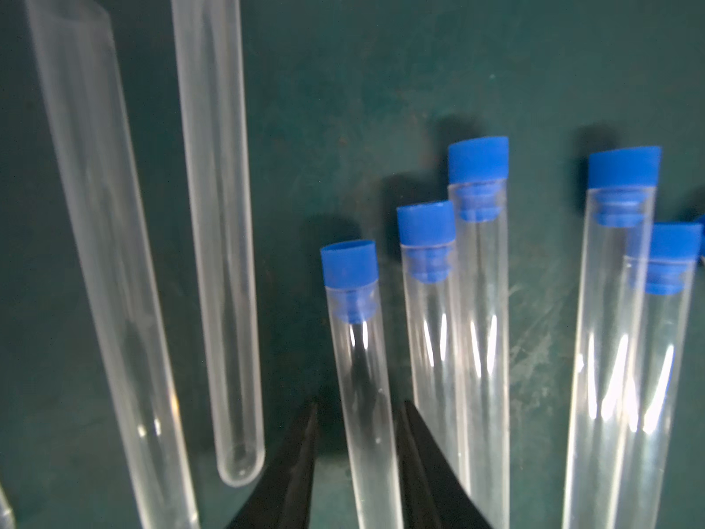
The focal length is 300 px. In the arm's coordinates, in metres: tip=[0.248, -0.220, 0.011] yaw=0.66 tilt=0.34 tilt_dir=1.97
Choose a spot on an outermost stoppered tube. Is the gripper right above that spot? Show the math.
Outermost stoppered tube: pixel (357, 348)
Spot straight below the gripper: (358, 425)
Offset right in the picture: about -0.001 m
Offset up in the picture: about 0.028 m
Picture right, in the arm's axes = (cos(yaw), sin(yaw)) = (cos(0.66), sin(0.66)) = (0.790, 0.613)
Picture up, in the arm's axes = (-sin(yaw), cos(yaw)) = (-0.613, 0.790)
Move = offset right * picture right + offset up * picture up = -0.001 * (0.790, 0.613) + 0.028 * (-0.613, 0.790) = (-0.018, 0.022) m
Target = tip + move = (0.248, -0.220) + (-0.018, 0.022) = (0.230, -0.198) m
Distance to move = sqrt((-0.018)^2 + 0.022^2) = 0.028 m
Lined up (within 0.02 m)? 0.028 >= 0.02, so no
